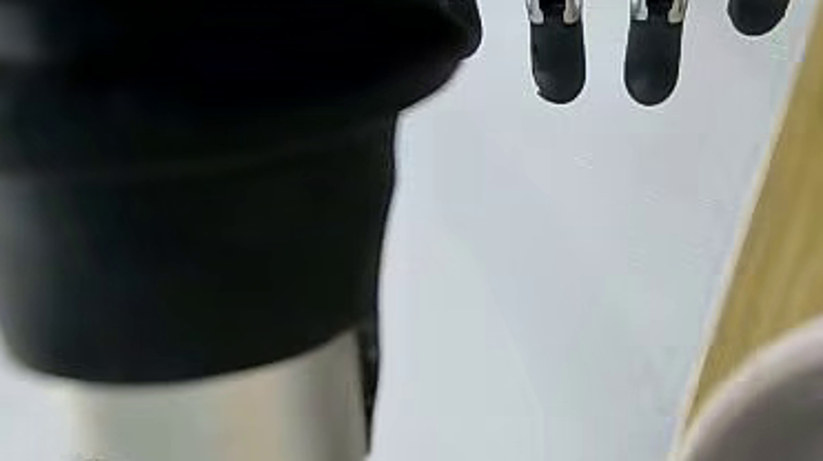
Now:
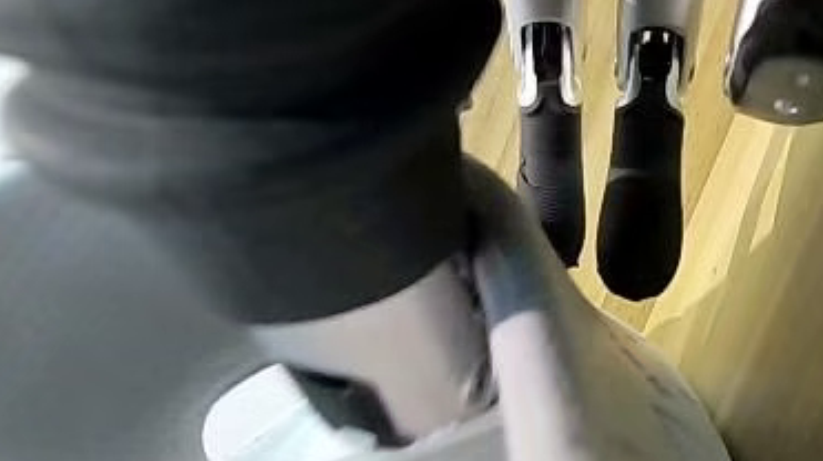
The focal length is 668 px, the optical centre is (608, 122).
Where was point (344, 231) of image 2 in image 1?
on the gripper
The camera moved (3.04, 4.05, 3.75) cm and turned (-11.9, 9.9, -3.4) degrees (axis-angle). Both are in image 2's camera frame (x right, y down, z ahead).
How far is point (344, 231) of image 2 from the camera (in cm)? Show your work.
Match in image 1: it moves with the camera, so can't triangulate
Depth by eye: about 6.1 cm
